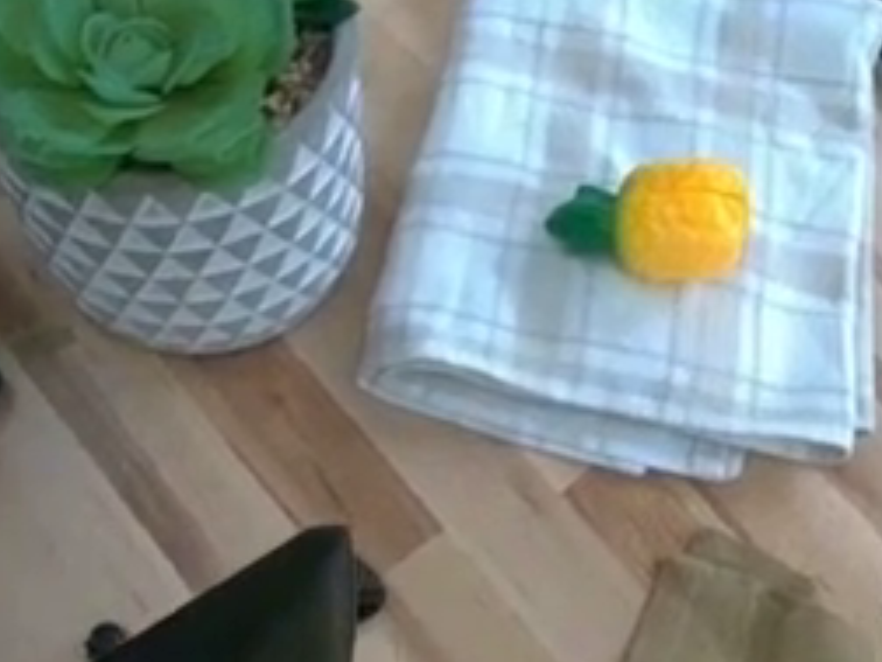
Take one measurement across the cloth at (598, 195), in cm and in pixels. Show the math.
True size ~ 20.0 cm
Edge pixels: (422, 152), (871, 262)
Size in the image = sqrt((871 - 422)**2 + (262 - 152)**2) = 462 px
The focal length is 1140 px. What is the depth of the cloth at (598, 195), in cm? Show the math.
Depth = focal length * true size / size in the image = 1140 * 20.0 / 462 = 49.4 cm
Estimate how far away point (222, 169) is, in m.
0.336
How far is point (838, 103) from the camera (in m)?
0.518
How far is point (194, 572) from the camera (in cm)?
42.6
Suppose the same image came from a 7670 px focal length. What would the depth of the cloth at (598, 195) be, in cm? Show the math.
Depth = focal length * true size / size in the image = 7670 * 20.0 / 462 = 332.0 cm
